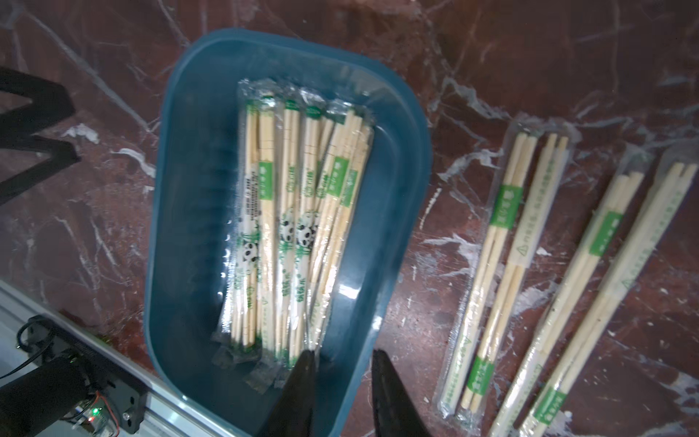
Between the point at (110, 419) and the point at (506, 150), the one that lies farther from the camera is the point at (110, 419).
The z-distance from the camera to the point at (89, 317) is 12.2 inches.
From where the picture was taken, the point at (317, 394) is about 7.9 inches away.
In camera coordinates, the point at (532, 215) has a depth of 6.3 inches.
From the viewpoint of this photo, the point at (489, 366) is 7.2 inches away.
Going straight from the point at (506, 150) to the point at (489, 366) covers 5.7 inches.
